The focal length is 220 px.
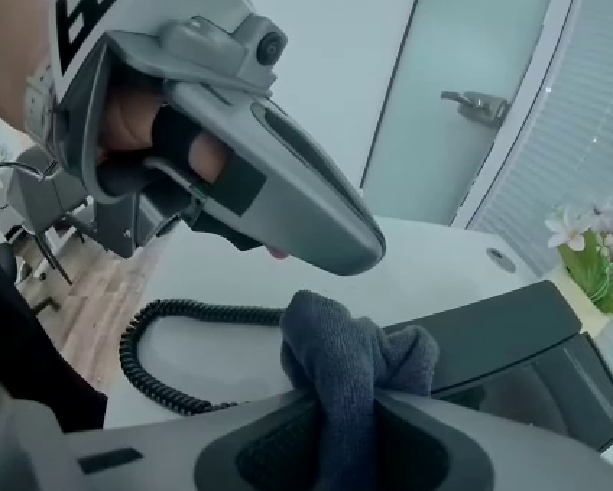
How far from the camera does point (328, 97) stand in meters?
1.11

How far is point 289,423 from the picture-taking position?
0.211 feet

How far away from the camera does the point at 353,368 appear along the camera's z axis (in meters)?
0.08

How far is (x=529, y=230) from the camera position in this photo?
318mm

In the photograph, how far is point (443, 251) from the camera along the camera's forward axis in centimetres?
28.6

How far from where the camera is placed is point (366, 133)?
4.023 ft

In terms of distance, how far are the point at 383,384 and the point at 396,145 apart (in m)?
1.12

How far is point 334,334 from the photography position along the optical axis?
0.09m

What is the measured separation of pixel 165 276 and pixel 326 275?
0.512 feet

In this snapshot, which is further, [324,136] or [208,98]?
[324,136]

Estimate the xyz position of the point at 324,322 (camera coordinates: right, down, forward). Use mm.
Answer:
(8, 36, 98)

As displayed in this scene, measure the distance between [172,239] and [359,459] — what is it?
0.865 feet

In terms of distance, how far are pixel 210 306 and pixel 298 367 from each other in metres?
0.10

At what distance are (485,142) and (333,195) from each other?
626mm

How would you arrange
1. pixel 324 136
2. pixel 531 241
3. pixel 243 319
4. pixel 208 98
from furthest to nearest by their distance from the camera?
pixel 324 136
pixel 531 241
pixel 243 319
pixel 208 98

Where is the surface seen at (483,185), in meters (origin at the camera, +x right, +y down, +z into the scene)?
(0.430, -0.167, 0.435)

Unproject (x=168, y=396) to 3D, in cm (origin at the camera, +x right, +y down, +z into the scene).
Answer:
(-8.8, 8.7, 10.6)

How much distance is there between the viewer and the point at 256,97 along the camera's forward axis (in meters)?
0.11

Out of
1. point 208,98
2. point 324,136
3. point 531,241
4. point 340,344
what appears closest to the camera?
point 208,98

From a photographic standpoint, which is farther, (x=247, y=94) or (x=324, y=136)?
(x=324, y=136)

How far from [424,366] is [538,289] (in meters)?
0.10

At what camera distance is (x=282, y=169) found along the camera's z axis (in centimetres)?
7.2

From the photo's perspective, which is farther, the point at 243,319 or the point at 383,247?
the point at 243,319
